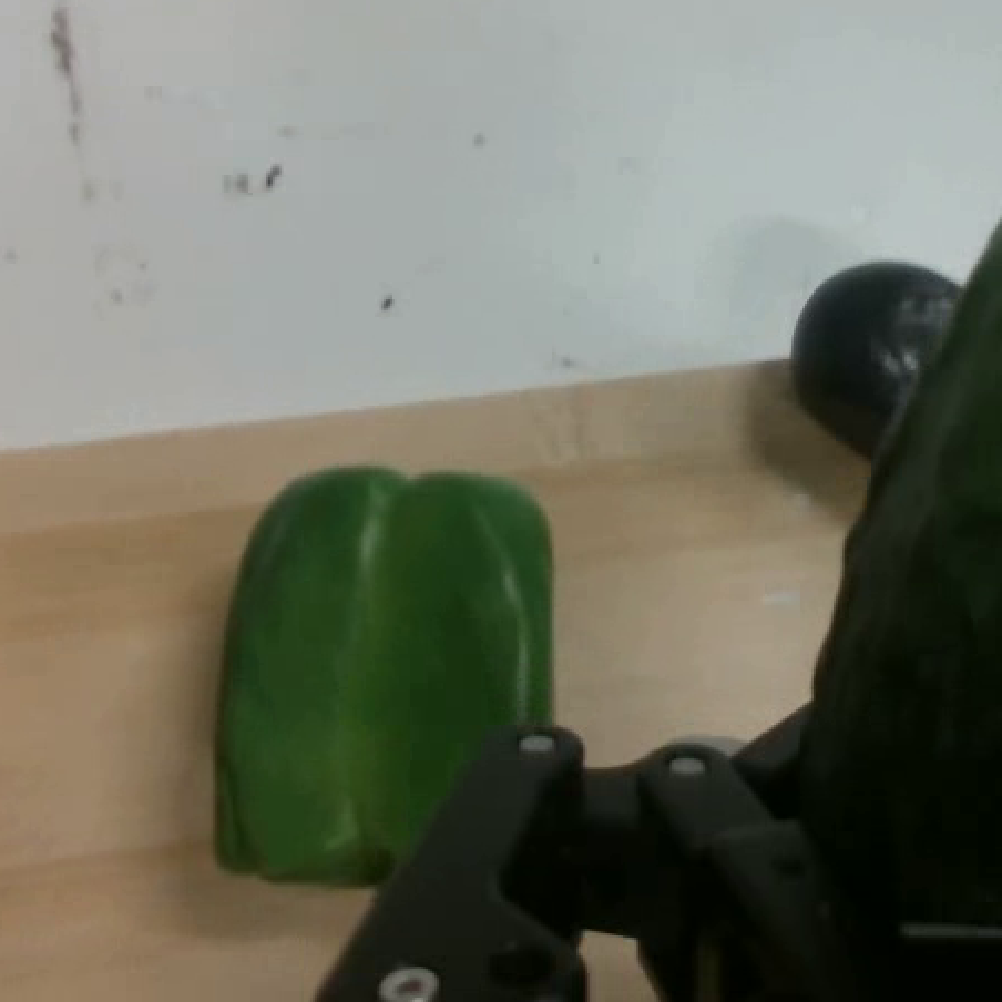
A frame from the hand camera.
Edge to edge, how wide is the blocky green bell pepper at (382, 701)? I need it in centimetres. 6.1 centimetres
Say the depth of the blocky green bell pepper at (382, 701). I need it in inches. 9.5 inches
